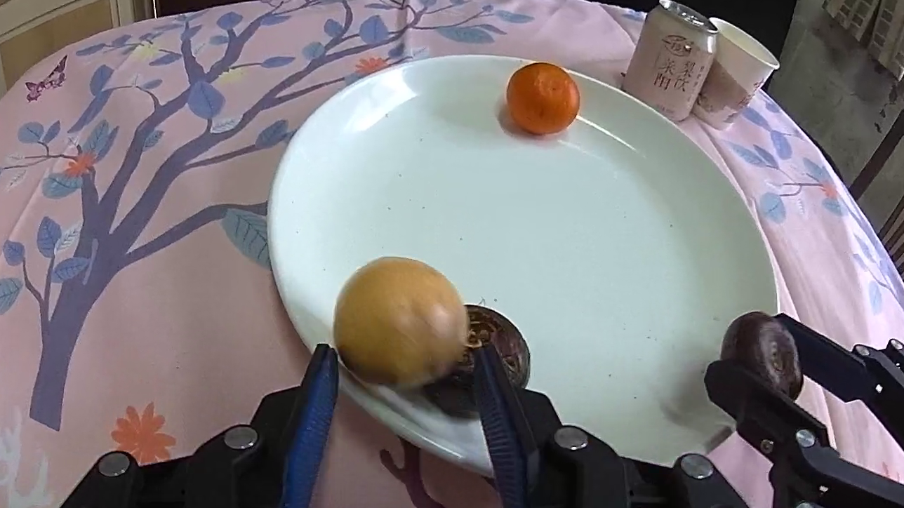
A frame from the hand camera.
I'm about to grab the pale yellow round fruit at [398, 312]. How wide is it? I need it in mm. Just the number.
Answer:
36
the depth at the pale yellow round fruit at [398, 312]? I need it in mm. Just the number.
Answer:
109
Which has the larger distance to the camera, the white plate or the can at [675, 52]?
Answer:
can
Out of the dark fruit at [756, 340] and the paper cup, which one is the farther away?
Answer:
paper cup
